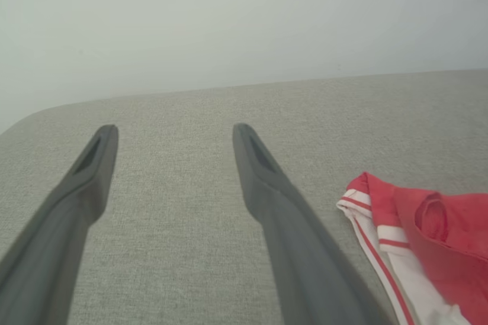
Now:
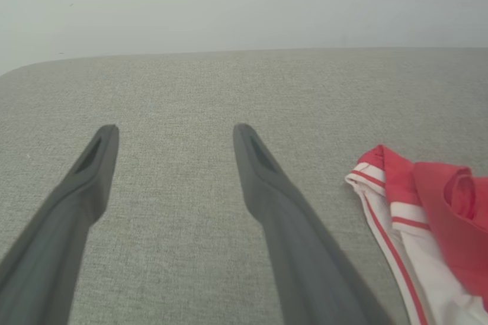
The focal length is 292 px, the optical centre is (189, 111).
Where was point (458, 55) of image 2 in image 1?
[442, 79]
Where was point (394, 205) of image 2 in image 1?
[380, 227]
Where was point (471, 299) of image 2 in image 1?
[450, 308]
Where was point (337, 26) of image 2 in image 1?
[330, 55]
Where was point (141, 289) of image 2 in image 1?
[160, 314]
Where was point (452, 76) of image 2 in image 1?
[436, 100]
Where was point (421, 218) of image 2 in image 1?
[403, 238]
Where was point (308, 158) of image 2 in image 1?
[304, 187]
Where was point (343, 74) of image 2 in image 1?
[335, 105]
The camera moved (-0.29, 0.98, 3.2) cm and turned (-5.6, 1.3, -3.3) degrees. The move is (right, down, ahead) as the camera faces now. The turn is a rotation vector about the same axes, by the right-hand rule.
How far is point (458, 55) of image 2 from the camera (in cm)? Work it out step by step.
In image 1: (442, 79)
Lens distortion: too large to triangulate
Estimated depth ~ 36.4 cm
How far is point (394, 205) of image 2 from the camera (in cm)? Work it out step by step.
In image 1: (380, 227)
Lens distortion: small
With the camera's turn undone = (380, 227) rotated by (5.6, -1.3, 3.3) degrees = (359, 204)
Disparity in x = 359 - 394 = -35 px
Pixels from centre = 359 - 189 = 170 px
Depth = (focal length * move right - pixels from centre * move ahead) / disparity = (292 * (-0.29) - 170 * 3.2) / (-35) = (-84.68 - 544) / (-35) = -628.68 / (-35) = 18.0 cm
